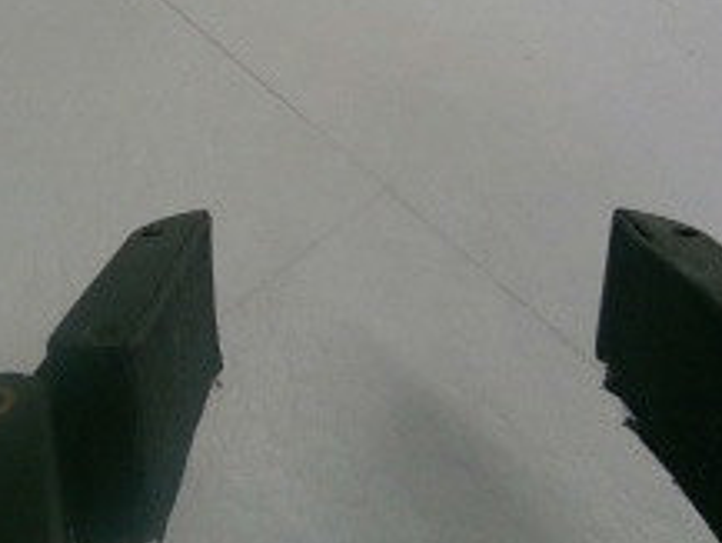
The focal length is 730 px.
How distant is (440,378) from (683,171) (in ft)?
0.28

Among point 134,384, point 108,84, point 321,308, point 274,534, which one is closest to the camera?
point 134,384

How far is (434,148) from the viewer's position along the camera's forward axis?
0.18 meters

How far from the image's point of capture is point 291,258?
0.17 metres

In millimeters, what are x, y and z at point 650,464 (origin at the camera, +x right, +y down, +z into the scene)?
(57, 38, 145)

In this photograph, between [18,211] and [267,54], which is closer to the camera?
[18,211]

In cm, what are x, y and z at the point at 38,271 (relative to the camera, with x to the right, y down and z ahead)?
(-7.3, 0.0, 16.1)

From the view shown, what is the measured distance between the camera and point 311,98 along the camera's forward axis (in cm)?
18.8

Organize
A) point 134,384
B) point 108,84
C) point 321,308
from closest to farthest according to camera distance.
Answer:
point 134,384, point 321,308, point 108,84

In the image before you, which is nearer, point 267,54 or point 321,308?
point 321,308

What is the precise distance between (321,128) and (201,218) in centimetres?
9.1

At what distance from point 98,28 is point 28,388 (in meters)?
0.16

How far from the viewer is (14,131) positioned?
18.0cm

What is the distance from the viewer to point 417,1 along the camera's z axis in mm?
209

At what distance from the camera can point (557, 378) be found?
0.503 feet

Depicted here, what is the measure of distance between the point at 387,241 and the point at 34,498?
0.389 feet

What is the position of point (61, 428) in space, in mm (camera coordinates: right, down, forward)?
(-29, 15, 70)

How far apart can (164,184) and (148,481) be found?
11.2cm

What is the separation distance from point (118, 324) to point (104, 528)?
0.066 ft

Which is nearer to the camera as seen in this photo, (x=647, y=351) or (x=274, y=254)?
(x=647, y=351)

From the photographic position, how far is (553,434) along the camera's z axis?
0.15 metres

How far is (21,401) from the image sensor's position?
6.7 cm

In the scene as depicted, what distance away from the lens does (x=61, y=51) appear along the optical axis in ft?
0.64
